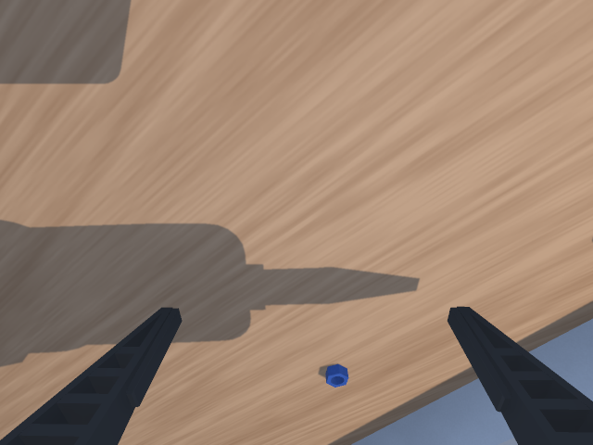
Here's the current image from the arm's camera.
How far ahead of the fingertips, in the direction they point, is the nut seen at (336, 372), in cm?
1.4 centimeters
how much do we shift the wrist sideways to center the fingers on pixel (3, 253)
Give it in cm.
left by 11.5 centimeters
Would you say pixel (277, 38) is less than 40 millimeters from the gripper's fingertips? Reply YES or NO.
NO
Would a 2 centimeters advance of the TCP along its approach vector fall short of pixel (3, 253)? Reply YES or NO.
NO
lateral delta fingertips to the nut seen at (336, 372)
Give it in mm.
right by 13 millimeters
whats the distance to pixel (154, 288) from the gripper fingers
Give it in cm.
6.4 centimeters
